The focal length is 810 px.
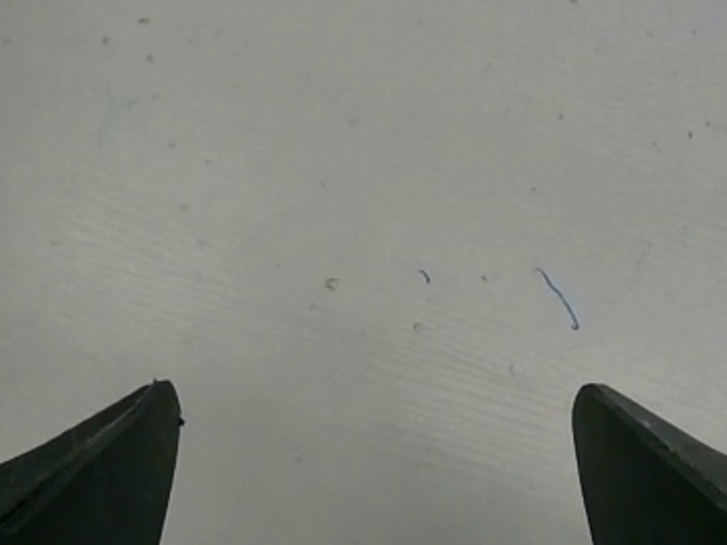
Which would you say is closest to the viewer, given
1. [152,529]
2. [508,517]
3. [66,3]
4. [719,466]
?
[719,466]

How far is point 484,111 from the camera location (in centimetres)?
28.6

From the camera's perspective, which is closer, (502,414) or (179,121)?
(502,414)

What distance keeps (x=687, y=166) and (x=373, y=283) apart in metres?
0.12

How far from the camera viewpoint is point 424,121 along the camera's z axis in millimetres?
285

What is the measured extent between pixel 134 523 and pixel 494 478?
0.15 meters

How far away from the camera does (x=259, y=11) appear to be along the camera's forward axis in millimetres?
301

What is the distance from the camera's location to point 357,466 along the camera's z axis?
0.25 metres

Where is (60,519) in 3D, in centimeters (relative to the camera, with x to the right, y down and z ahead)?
(-3.6, 2.9, 9.5)

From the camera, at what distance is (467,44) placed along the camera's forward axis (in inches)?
11.61

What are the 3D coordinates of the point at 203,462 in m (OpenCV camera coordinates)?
(-0.050, 0.059, 0.250)

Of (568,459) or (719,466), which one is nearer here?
(719,466)

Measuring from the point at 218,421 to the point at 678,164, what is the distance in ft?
0.58

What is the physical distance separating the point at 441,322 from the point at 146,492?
14.7cm

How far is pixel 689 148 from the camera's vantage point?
28.0 centimetres

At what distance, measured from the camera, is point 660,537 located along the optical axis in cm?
10.3

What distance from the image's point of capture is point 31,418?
0.26 m

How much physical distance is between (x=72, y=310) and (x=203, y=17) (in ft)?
0.38

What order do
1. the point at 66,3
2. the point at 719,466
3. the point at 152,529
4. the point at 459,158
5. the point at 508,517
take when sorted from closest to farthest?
the point at 719,466 < the point at 152,529 < the point at 508,517 < the point at 459,158 < the point at 66,3

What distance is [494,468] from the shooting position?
9.73 inches

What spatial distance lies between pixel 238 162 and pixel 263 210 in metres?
0.02

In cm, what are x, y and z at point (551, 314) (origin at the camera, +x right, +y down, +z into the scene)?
(6.2, 1.4, 26.2)

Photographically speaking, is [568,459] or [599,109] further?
[599,109]
